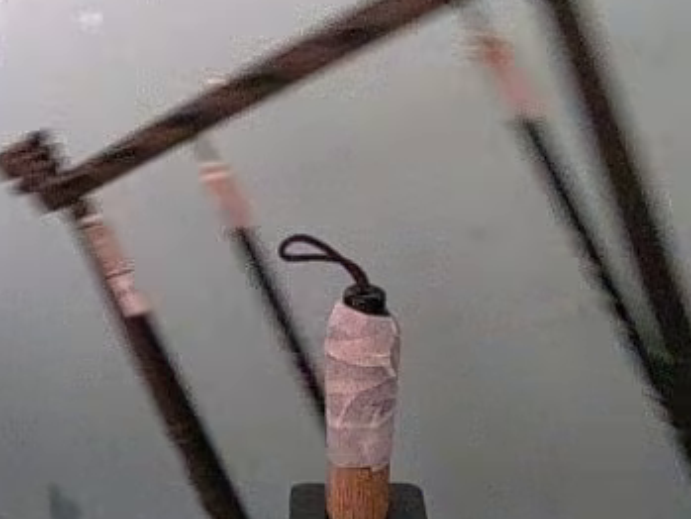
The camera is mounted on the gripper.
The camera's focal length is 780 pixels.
The distance from the surface at (262,494) to the surface at (452,252) is 0.303 m.
The surface at (44,54) and the surface at (622,369) are 0.450 m apart.
The distance of the surface at (260,224) from the surface at (36,187) is about 0.177 m.
Comparing how far the surface at (537,145) and the surface at (36,187) are from the camera, the farther is the surface at (36,187).
Of the surface at (622,369) and the surface at (44,54), the one sitting further away is the surface at (44,54).
Of the surface at (260,224) and the surface at (452,252), the more remote from the camera is the surface at (260,224).
